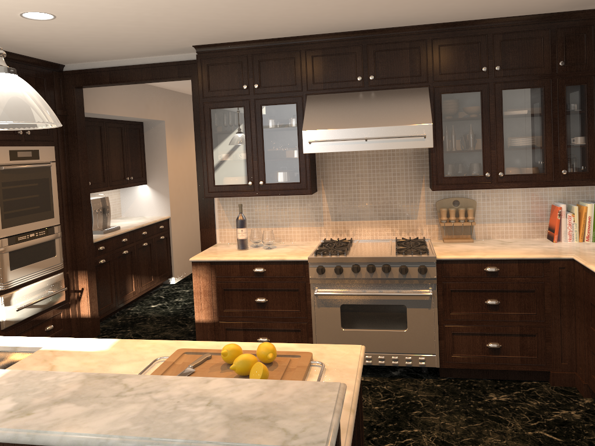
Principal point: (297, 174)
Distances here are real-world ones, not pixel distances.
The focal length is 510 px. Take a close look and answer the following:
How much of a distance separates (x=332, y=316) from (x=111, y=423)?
107 inches

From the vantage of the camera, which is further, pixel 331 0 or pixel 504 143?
pixel 504 143

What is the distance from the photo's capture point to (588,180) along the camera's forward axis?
3697 millimetres

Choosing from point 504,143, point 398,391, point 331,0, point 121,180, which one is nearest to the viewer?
point 331,0

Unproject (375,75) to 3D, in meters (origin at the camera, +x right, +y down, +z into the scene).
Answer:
(0.60, -0.76, 3.94)

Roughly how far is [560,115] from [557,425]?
2056 millimetres

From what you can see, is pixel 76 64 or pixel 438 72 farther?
pixel 76 64

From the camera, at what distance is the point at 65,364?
6.57ft

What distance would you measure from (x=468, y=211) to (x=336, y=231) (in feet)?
3.55

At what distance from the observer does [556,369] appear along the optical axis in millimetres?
3518

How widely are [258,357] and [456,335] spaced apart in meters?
2.25

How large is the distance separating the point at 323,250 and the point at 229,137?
1.20 metres

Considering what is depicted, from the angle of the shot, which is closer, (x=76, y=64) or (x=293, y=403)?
(x=293, y=403)

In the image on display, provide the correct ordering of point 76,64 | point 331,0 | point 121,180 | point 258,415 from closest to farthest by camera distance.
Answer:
point 258,415 < point 331,0 < point 76,64 < point 121,180

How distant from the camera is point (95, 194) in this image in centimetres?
633

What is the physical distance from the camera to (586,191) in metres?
3.98

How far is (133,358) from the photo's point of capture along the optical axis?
2039mm

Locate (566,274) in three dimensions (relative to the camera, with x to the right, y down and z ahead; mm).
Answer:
(1821, 680, 3469)

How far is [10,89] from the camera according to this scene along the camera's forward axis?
1.39 m

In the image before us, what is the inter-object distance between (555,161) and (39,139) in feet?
13.6

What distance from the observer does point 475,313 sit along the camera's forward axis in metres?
3.61

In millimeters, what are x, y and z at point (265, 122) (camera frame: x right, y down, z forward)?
(-255, -416, 4127)

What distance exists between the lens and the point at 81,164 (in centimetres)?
481
